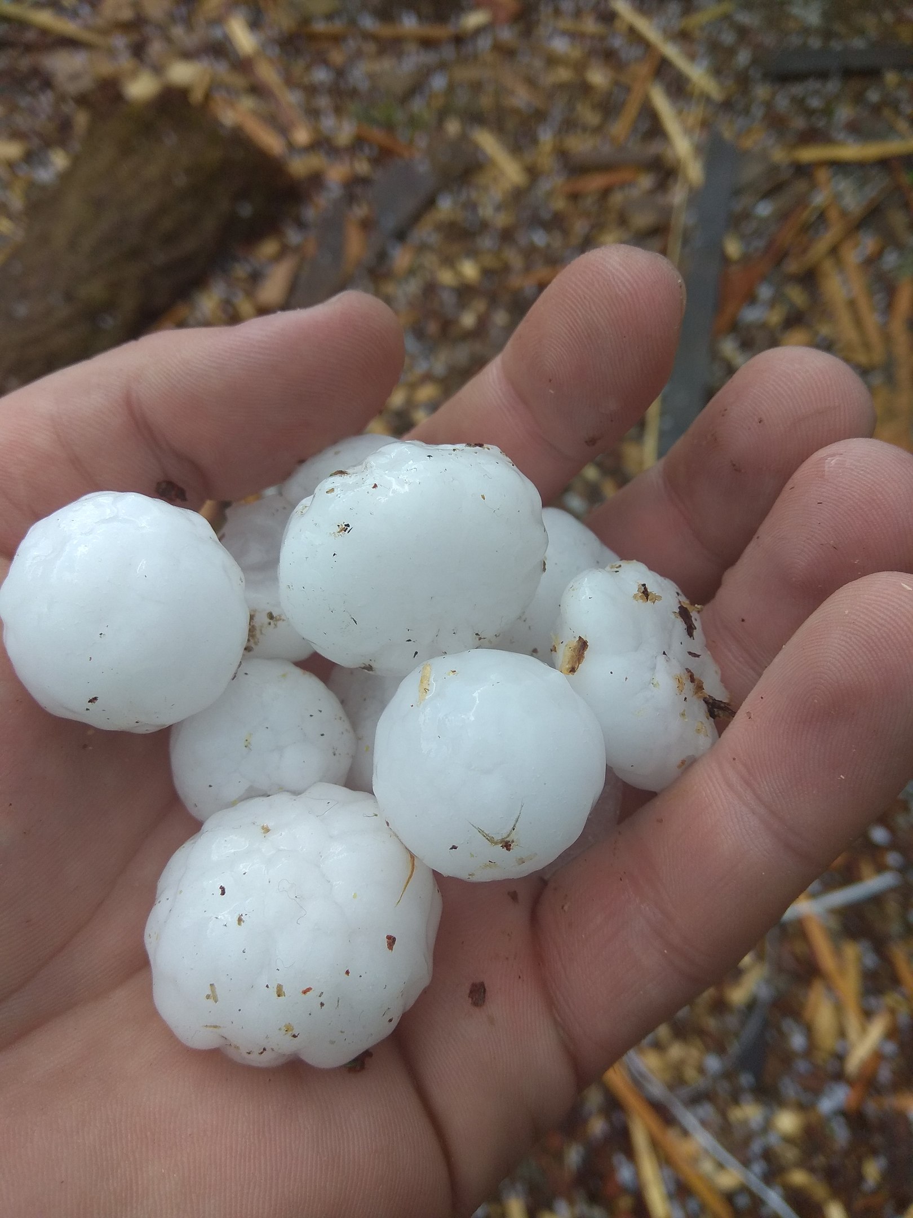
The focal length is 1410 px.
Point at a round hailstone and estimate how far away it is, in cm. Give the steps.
Position in the image: (292, 930)
Opposite edges: (156, 1002), (421, 864)
Apparent size = √((421 - 156)² + (1002 - 864)²) = 299 px
True size ≈ 4.2 cm
Depth = focal length · true size / apparent size = 1410 · 4.2 / 299 = 19.8 cm
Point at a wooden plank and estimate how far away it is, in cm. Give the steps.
Position in the image: (699, 296)
Opposite edges: (663, 454), (718, 131)
Apparent size = √((718 - 663)² + (454 - 131)²) = 328 px
True size ≈ 7.7 cm
Depth = focal length · true size / apparent size = 1410 · 7.7 / 328 = 33.1 cm
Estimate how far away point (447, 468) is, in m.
0.20
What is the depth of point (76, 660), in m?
0.20
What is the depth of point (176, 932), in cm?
19.9
